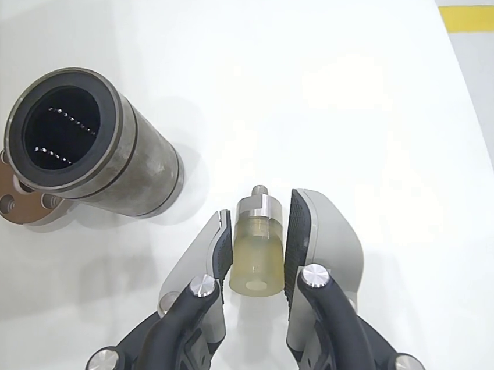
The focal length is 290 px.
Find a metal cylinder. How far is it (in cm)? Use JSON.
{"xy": [74, 138], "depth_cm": 14.0}
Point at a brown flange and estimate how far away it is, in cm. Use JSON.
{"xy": [18, 203], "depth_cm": 16.0}
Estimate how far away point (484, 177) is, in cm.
16.0
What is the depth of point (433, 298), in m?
0.154
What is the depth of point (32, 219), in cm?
15.7
